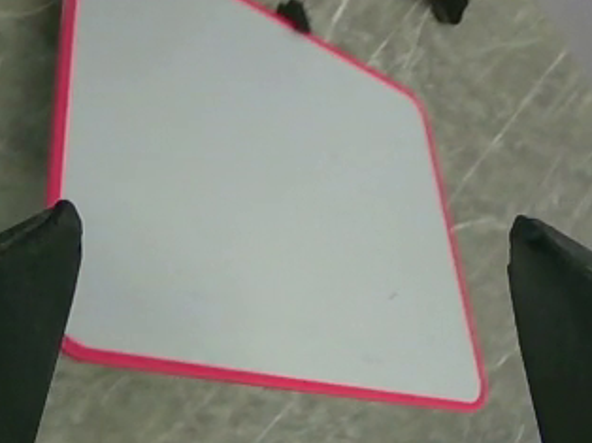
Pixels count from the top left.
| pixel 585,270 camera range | 10.8 centimetres |
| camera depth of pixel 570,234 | 95.0 centimetres |
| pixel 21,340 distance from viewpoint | 12.4 centimetres |
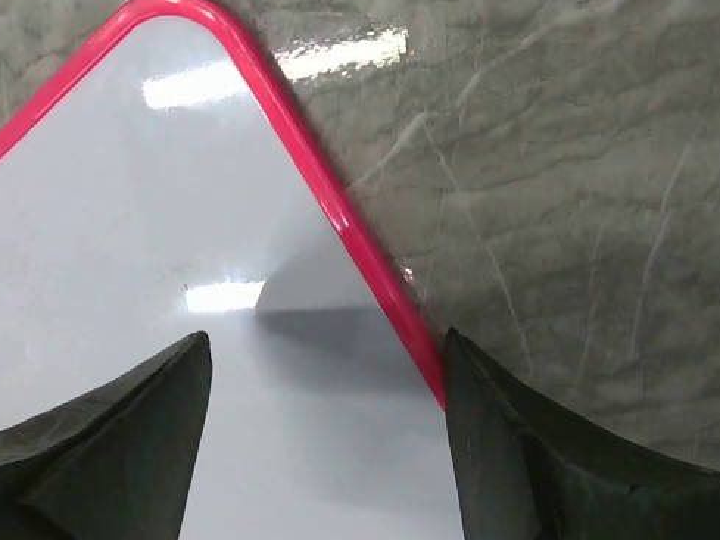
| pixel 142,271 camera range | 17.4 centimetres |
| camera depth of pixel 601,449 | 7.8 centimetres |
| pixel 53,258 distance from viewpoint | 18.4 centimetres |
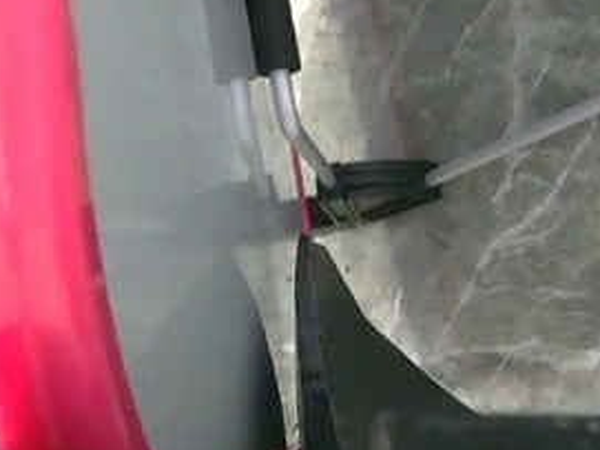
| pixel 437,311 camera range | 30.4 centimetres |
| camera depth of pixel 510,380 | 27.6 centimetres |
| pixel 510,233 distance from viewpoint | 27.1 centimetres |
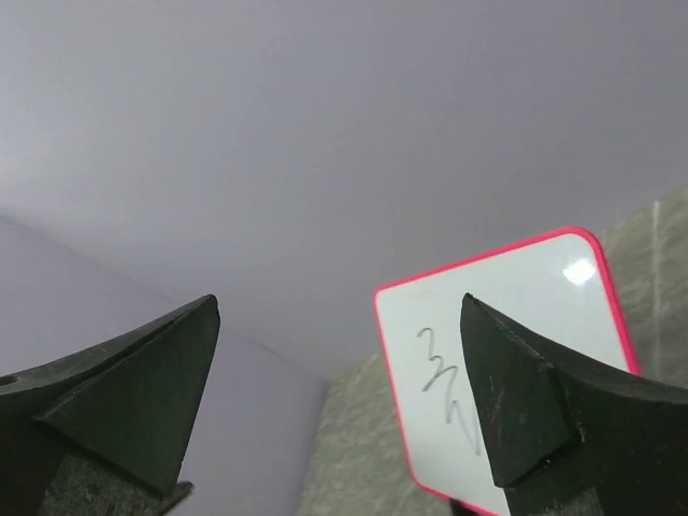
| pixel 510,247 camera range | 39.9 centimetres |
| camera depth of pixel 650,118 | 46.1 centimetres |
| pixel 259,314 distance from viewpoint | 91.3 centimetres |
